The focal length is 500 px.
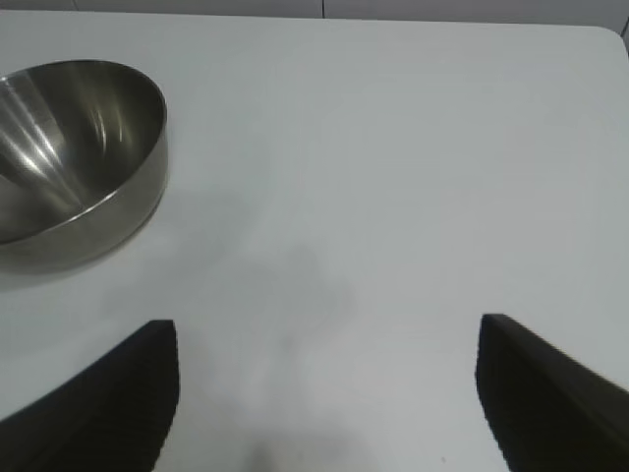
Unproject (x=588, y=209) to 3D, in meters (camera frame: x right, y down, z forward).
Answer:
(0.234, -0.013, 0.441)

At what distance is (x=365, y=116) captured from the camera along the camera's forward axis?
1.782 ft

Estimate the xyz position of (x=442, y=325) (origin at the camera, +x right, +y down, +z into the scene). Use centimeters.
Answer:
(9.2, 7.4, 37.1)

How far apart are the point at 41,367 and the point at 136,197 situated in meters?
0.139

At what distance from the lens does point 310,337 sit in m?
0.369

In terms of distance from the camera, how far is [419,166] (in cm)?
48.7

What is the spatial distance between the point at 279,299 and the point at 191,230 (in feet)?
0.363

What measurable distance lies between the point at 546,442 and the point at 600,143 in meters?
0.486

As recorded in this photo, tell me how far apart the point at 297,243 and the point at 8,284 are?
0.774ft

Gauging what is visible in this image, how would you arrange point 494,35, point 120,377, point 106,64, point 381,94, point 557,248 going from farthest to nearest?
point 494,35
point 381,94
point 106,64
point 557,248
point 120,377

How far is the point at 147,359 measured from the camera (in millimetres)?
102

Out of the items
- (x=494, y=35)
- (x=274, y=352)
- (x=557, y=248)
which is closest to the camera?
(x=274, y=352)

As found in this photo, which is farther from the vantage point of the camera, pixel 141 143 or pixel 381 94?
pixel 381 94

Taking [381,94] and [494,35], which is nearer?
[381,94]

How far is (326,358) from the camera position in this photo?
1.173ft

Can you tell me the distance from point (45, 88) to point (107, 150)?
80 millimetres

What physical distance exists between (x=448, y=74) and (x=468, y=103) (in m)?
0.060

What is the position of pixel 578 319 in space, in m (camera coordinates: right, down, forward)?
(0.190, 0.069, 0.371)

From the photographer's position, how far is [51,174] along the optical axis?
19.48 inches

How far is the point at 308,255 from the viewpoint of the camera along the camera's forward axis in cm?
42.0

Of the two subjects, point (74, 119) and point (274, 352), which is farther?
point (74, 119)

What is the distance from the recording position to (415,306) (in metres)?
0.383

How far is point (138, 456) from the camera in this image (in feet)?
0.324
